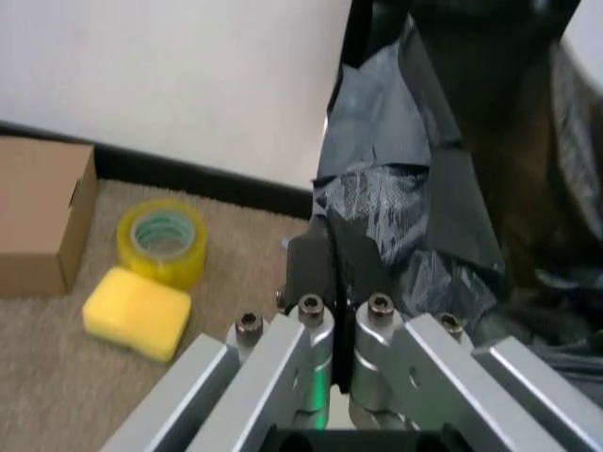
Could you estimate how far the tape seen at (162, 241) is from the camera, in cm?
The depth is 47.2 centimetres.

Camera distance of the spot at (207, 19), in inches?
It's roughly 17.5 inches from the lens.

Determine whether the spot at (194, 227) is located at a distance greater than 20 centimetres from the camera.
Yes.

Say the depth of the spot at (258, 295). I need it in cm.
Its depth is about 47.9 centimetres.

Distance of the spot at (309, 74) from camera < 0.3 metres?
No.

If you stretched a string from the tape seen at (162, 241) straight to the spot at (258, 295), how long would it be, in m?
Just about 0.162 metres.

